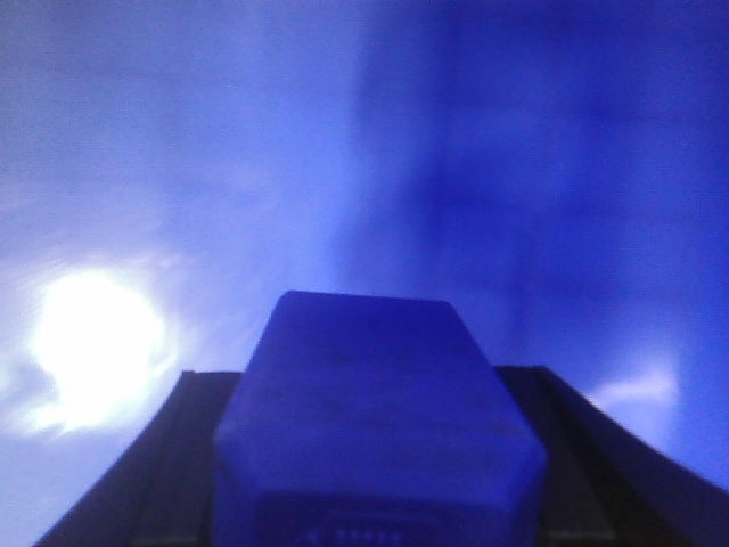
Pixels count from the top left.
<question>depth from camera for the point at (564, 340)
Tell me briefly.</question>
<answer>I'd say 7.9 inches.</answer>
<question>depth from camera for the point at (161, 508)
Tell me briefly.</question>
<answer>I'd say 2.9 inches.</answer>
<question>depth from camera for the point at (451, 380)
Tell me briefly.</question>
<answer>I'd say 3.4 inches.</answer>
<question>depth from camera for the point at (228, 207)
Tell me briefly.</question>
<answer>I'd say 7.3 inches.</answer>
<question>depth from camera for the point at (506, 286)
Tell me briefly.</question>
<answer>I'd say 7.8 inches.</answer>
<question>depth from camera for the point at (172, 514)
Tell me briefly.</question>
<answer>I'd say 2.8 inches.</answer>
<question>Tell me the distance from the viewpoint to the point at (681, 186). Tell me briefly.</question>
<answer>Looks like 7.8 inches.</answer>
